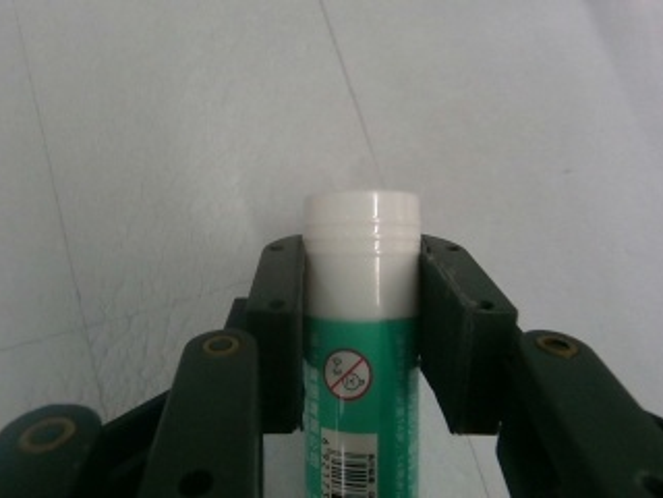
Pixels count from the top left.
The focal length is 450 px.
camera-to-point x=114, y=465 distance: 6.3 cm
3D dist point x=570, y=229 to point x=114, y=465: 13.9 cm
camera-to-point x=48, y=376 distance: 11.7 cm
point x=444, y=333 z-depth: 8.1 cm
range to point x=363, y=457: 8.8 cm
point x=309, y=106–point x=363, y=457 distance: 10.0 cm
